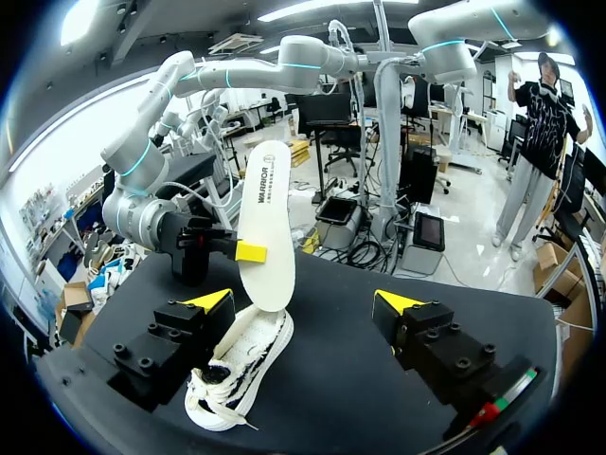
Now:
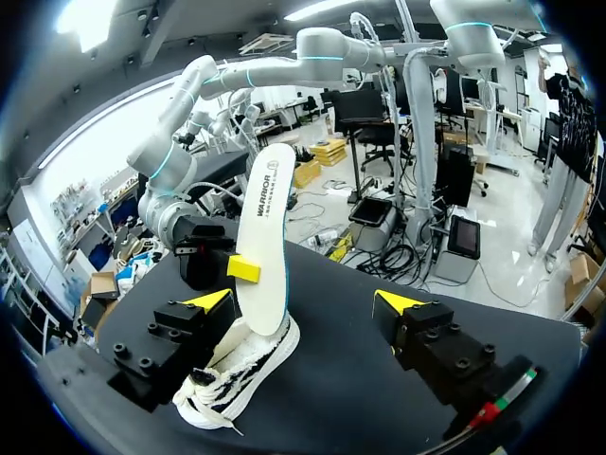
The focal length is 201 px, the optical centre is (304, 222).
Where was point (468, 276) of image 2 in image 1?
[434, 268]
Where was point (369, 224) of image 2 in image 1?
[336, 222]
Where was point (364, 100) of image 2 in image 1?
[330, 102]
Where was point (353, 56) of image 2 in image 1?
[330, 64]
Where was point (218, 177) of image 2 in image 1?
[188, 178]
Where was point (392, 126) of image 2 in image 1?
[358, 129]
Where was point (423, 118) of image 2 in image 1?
[390, 122]
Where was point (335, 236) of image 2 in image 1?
[301, 236]
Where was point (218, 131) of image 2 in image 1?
[187, 132]
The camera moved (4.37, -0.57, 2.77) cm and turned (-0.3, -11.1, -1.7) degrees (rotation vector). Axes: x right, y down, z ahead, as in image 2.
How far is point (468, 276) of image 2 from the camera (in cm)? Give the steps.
Same point in image 1: (434, 268)
Lens distortion: too large to triangulate
Estimated depth: about 77.0 cm
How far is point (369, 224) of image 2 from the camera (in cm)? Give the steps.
Same point in image 1: (336, 222)
Lens distortion: small
Without the rotation = (336, 222) rotated by (0.3, 11.1, 1.7) degrees = (378, 223)
Shift in x = 378 - 369 = 9 px, too small to triangulate
Estimated depth: about 106.0 cm
